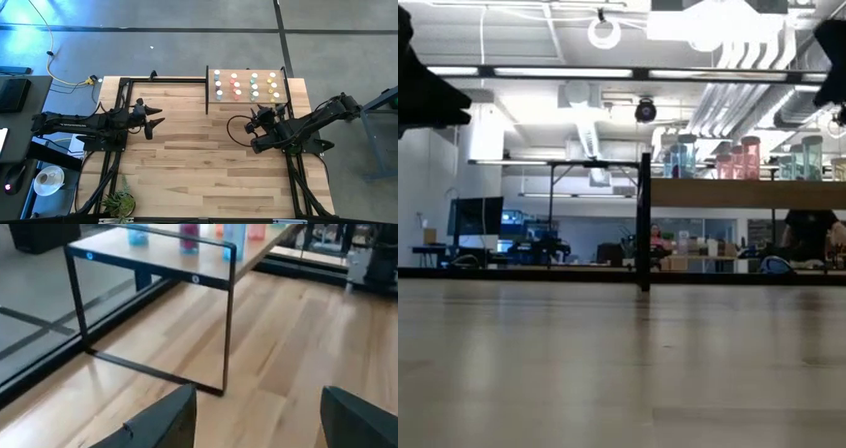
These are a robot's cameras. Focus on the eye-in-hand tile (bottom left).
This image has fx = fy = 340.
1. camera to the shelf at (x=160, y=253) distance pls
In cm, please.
36.8 cm
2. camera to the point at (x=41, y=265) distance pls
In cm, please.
300.9 cm
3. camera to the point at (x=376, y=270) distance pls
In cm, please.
62.3 cm
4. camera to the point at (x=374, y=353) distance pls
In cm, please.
46.0 cm
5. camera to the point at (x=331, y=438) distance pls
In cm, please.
9.3 cm
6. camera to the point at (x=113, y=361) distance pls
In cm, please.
44.2 cm
